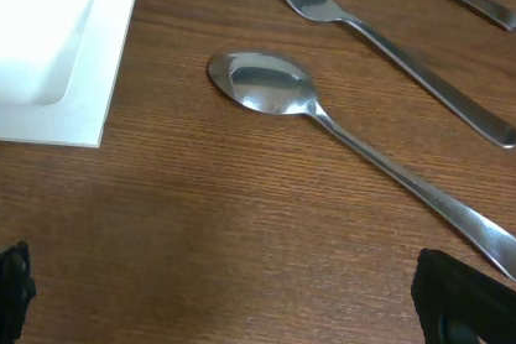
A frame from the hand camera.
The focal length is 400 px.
How far ahead along the tool axis is the grey metal handle at 510,255 from the TCP?
Options: 0.117 meters | 0.078 meters | 0.176 meters
0.078 meters

side-to-side offset of the metal utensil at 312,4 from fingertips
Options: left: 0.061 meters | right: 0.061 meters
right: 0.061 meters

Report the distance the spoon at 260,78 lies ahead of the fingertips along the gripper's heading.
Options: 0.094 meters | 0.148 meters
0.148 meters

Sideways adjustment for the spoon at 260,78?
Options: right: 0.023 meters | left: 0.023 meters
right: 0.023 meters

Work out how far left or right the grey metal handle at 510,255 is from the claw.
Options: right: 0.141 meters | left: 0.141 meters
right: 0.141 meters

